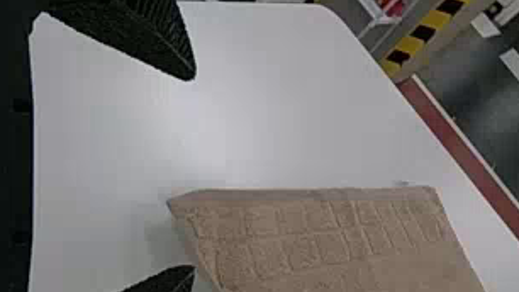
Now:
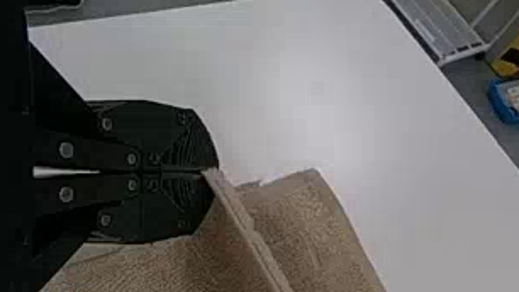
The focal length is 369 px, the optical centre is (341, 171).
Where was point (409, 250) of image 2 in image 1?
[395, 178]
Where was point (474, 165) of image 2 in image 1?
[414, 133]
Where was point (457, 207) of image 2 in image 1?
[412, 156]
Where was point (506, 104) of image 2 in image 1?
hidden
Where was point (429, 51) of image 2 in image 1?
hidden
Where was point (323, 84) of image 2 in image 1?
[323, 70]
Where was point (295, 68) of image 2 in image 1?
[304, 58]
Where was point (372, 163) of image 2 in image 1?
[363, 125]
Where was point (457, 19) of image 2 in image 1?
hidden
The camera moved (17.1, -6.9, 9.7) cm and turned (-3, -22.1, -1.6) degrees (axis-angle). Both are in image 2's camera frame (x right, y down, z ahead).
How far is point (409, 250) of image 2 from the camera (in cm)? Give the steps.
Match in image 1: (395, 178)
Lens distortion: small
Corrected for the turn = (395, 178) rotated by (3, 22.1, 1.6) degrees = (558, 162)
Parallax in x = 558 − 409 = 149 px
Pixels from centre = 558 − 341 = 217 px
Depth = (focal length × move right − pixels from centre × move ahead) / parallax = (369 × 17.1 − 217 × 9.7) / 149 = (6309.9 − 2104.9) / 149 = 4205 / 149 = 28.2 cm
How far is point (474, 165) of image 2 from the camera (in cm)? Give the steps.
Match in image 1: (414, 133)
Lens distortion: small
Corrected for the turn = (414, 133) rotated by (3, 22.1, 1.6) degrees = (586, 109)
Parallax in x = 586 − 474 = 112 px
Pixels from centre = 586 − 341 = 245 px
Depth = (focal length × move right − pixels from centre × move ahead) / parallax = (369 × 17.1 − 245 × 9.7) / 112 = (6309.9 − 2376.5) / 112 = 3933.4 / 112 = 35.1 cm
